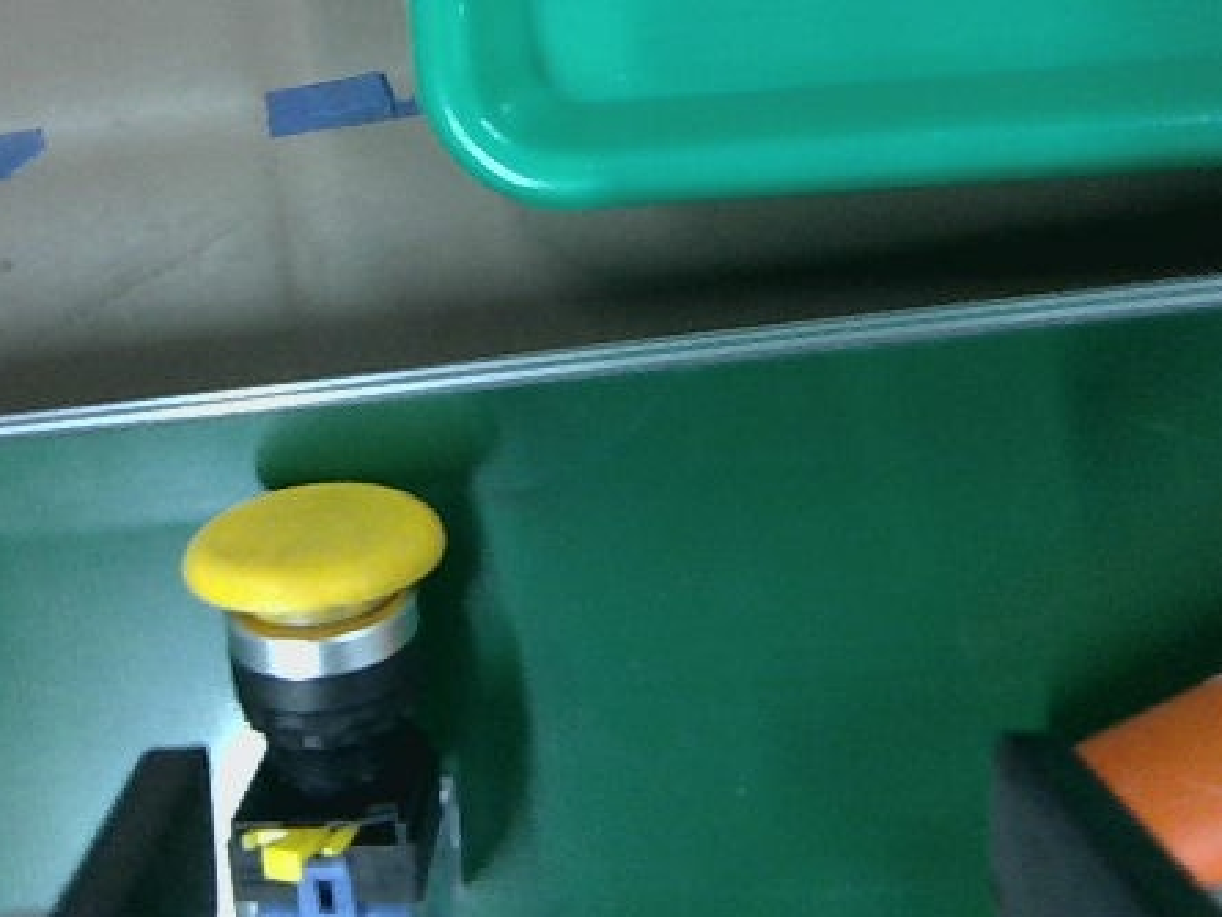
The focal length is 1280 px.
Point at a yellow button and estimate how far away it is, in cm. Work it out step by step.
Location: (303, 553)
Endpoints: (188, 553), (440, 553)
Size in the image = 440 − 188 = 252 px
Physical size ≈ 3.9 cm
Distance from the camera = focal length × physical size / size in the image = 1280 × 3.9 / 252 = 19.8 cm
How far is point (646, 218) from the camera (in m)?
0.269
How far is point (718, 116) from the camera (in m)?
0.253
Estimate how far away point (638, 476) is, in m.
0.207
